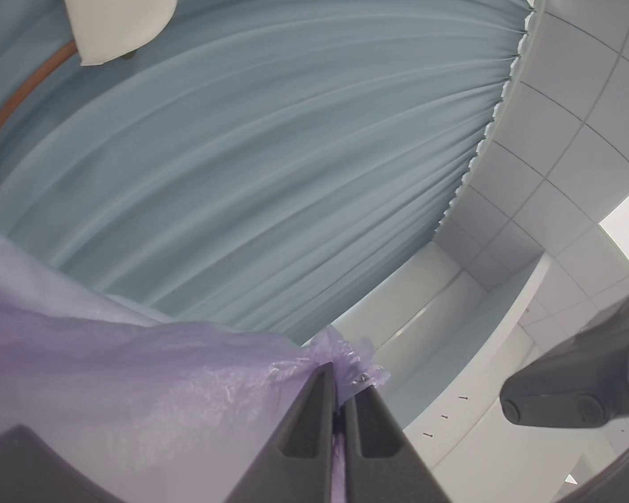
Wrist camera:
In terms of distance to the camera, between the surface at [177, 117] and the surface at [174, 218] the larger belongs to the surface at [174, 218].
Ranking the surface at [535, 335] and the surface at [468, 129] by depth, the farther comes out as the surface at [535, 335].
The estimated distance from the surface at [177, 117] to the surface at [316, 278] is 1.20 meters.
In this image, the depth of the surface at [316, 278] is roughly 1.49 meters.
